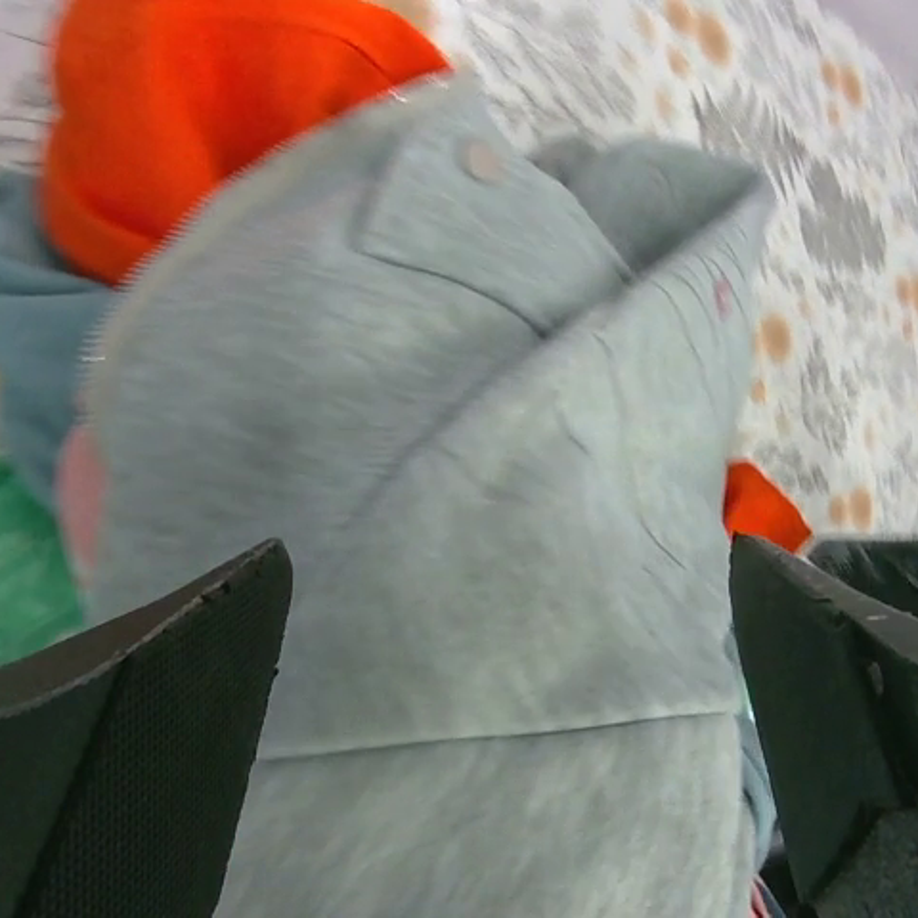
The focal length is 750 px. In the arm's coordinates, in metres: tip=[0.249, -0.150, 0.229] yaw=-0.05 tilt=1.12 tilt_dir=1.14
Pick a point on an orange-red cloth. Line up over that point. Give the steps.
Orange-red cloth: at (205, 96)
Spot straight below the gripper: (402, 559)
Offset right in the picture ≈ -0.036 m
Offset up in the picture ≈ 0.145 m
Picture right, in the arm's axes = (cos(yaw), sin(yaw)) = (cos(-0.05), sin(-0.05)) = (0.999, -0.050)
Picture up, in the arm's axes = (-sin(yaw), cos(yaw)) = (0.050, 0.999)
Move = offset right * picture right + offset up * picture up = -0.036 * (0.999, -0.050) + 0.145 * (0.050, 0.999) = (-0.029, 0.147) m
Target = tip + move = (0.249, -0.150) + (-0.029, 0.147) = (0.220, -0.003) m
Length of the move = sqrt((-0.029)^2 + 0.147^2) = 0.150 m
Already lined up (within 0.02 m)? 0.150 >= 0.02, so no
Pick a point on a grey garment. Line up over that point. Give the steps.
Grey garment: at (473, 440)
Spot straight below the gripper: (402, 559)
Offset right in the picture ≈ 0.020 m
Offset up in the picture ≈ 0.031 m
Picture right, in the arm's axes = (cos(yaw), sin(yaw)) = (cos(-0.05), sin(-0.05)) = (0.999, -0.050)
Picture up, in the arm's axes = (-sin(yaw), cos(yaw)) = (0.050, 0.999)
Move = offset right * picture right + offset up * picture up = 0.020 * (0.999, -0.050) + 0.031 * (0.050, 0.999) = (0.022, 0.030) m
Target = tip + move = (0.249, -0.150) + (0.022, 0.030) = (0.271, -0.120) m
Length of the move = sqrt(0.022^2 + 0.030^2) = 0.037 m
Already lined up (within 0.02 m)? 0.037 >= 0.02, so no
